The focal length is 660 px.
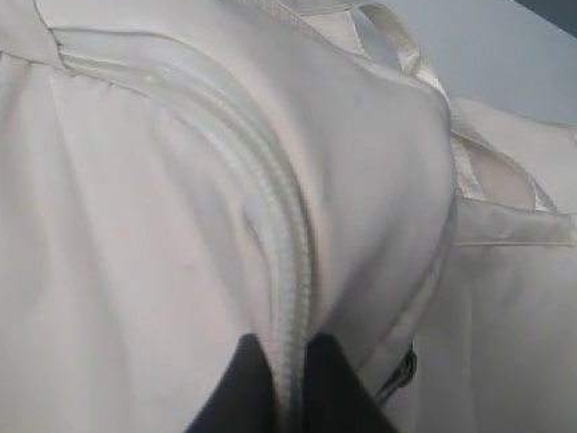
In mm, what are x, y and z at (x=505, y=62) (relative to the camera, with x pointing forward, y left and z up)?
(668, -218, 155)

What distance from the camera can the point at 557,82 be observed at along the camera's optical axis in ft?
2.498

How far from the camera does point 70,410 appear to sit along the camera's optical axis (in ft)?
0.713

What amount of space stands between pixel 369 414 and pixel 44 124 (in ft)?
0.669

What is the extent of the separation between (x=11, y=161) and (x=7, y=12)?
5.8 cm

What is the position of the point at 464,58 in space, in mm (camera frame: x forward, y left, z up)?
(604, -160, 144)

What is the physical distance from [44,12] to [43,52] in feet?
0.049

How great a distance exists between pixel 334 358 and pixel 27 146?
186 millimetres

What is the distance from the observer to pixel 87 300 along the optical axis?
231mm

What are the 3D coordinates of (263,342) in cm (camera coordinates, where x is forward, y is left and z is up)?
(10.9, 0.4, -2.1)

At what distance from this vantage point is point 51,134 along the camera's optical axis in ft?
0.824

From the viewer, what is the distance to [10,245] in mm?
235

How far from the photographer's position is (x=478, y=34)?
64.0 cm

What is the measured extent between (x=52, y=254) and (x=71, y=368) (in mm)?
42

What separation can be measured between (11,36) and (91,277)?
0.100 meters

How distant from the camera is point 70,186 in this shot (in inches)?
9.67

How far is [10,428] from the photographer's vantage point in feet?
0.695

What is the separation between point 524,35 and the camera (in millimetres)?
721
